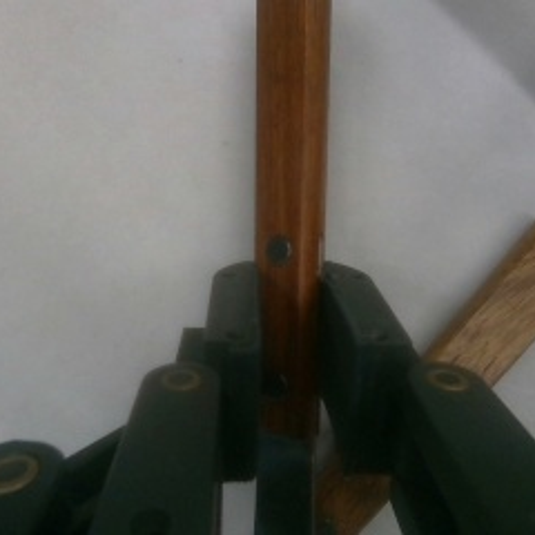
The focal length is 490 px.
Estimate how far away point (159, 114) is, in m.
0.123
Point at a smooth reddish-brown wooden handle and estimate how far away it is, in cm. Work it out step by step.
Location: (286, 63)
Endpoints: (257, 219), (322, 219)
Size in pixels = 322 − 257 = 65 px
Real size ≈ 1.1 cm
Distance = focal length × real size / size in pixels = 490 × 1.1 / 65 = 8.3 cm
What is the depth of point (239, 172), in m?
0.121
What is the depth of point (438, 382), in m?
0.067
